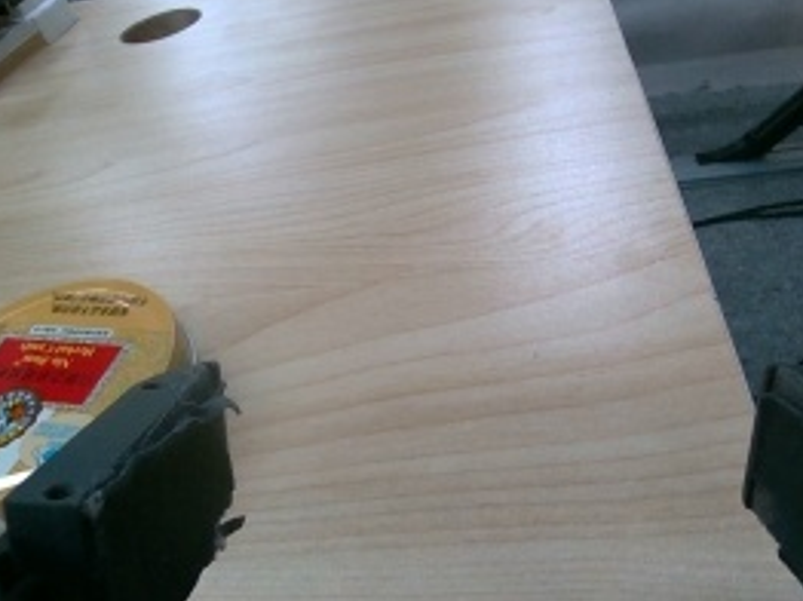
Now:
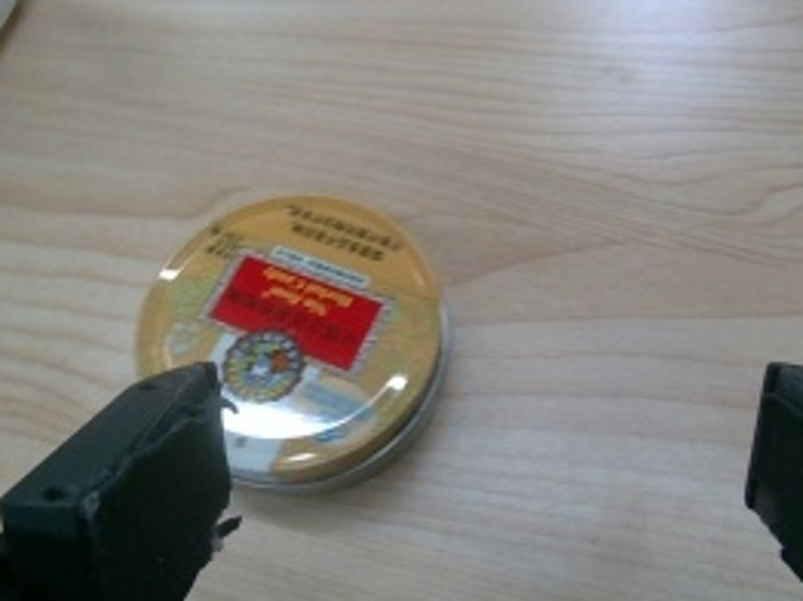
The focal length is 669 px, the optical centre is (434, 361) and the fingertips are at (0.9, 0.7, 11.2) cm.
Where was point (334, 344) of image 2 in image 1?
[72, 386]
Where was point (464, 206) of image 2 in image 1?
[243, 287]
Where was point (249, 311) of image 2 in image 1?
out of view
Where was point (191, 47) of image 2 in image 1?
[25, 229]
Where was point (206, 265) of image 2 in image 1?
out of view
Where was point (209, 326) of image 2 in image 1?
out of view
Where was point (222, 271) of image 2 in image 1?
out of view
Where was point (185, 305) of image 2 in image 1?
out of view
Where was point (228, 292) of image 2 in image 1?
out of view
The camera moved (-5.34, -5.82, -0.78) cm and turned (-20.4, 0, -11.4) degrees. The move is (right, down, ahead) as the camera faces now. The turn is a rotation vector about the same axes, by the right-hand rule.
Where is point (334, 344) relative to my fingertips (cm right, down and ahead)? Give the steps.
Match in image 1: (72, 386)
Lens distortion: small
Without the rotation = (72, 386) rotated by (20.4, 0, 11.4) degrees = (73, 62)
Disparity in y = 62 - 344 = -282 px
Pixels from centre = 62 - 361 = -299 px
Depth = (focal length × move down - pixels from centre × move ahead) / disparity = (669 × (-5.82) - (-299) × (-0.78)) / (-282) = (-3893.58 - 233.22) / (-282) = -4126.8 / (-282) = 14.6 cm
Right of the camera = (x - centre x) × depth / focal length = (334 - 434) × 14.6 / 669 = -2.2 cm
Down from the camera = (y - centre y) × depth / focal length = (344 - 361) × 14.6 / 669 = -0.4 cm
From the fingertips = (right, down, depth) - fingertips = (-2.2, -0.4, 14.6) - (0.9, 0.7, 11.2) = (-3.1, -1.1, 3.4) cm
Between the fingers? no
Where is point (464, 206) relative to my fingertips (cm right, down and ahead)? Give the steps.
Match in image 1: (243, 287)
Lens distortion: small
Without the rotation = (243, 287) rotated by (20.4, 0, 11.4) degrees = (266, -17)
Disparity in y = -17 - 206 = -223 px
Pixels from centre = -17 - 361 = -378 px
Depth = (focal length × move down - pixels from centre × move ahead) / disparity = (669 × (-5.82) - (-378) × (-0.78)) / (-223) = (-3893.58 - 294.84) / (-223) = -4188.42 / (-223) = 18.8 cm
Right of the camera = (x - centre x) × depth / focal length = (464 - 434) × 18.8 / 669 = 0.8 cm
Down from the camera = (y - centre y) × depth / focal length = (206 - 361) × 18.8 / 669 = -4.4 cm
From the fingertips = (right, down, depth) - fingertips = (0.8, -4.4, 18.8) - (0.9, 0.7, 11.2) = (-0.1, -5.1, 7.6) cm
Between the fingers? no
